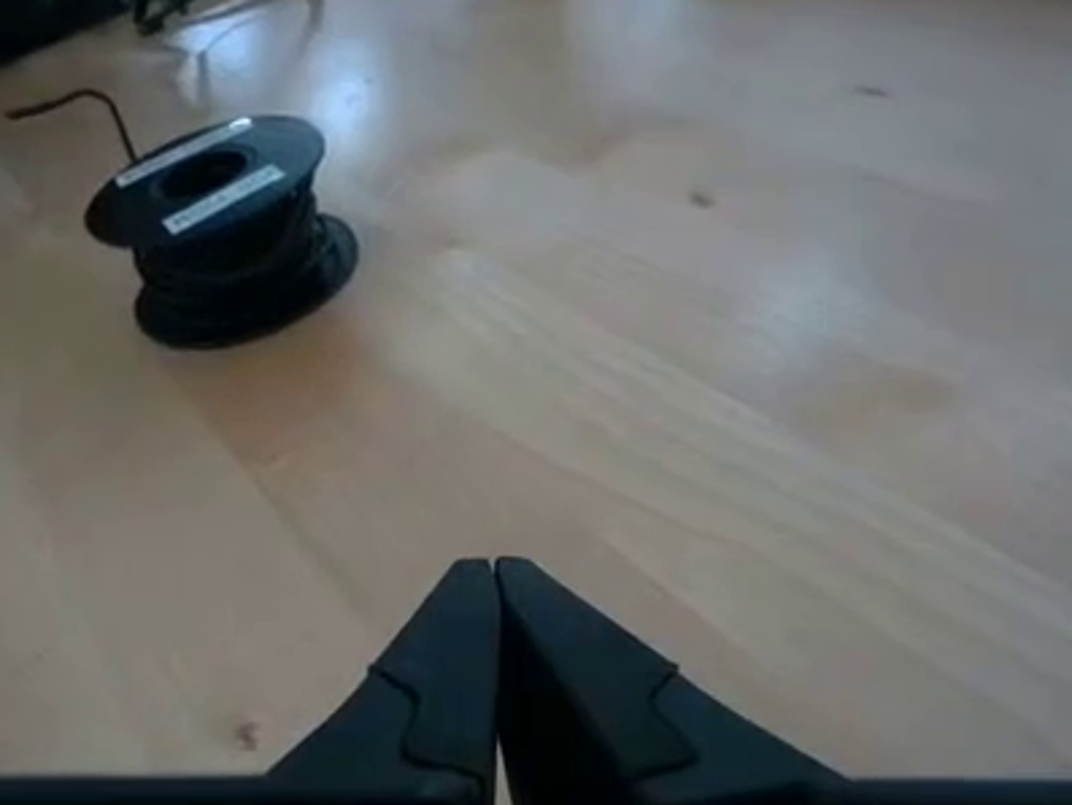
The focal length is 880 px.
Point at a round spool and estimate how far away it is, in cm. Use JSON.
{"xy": [206, 206], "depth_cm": 23.2}
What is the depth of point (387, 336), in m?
0.236
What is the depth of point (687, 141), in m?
0.277
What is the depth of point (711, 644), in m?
0.144
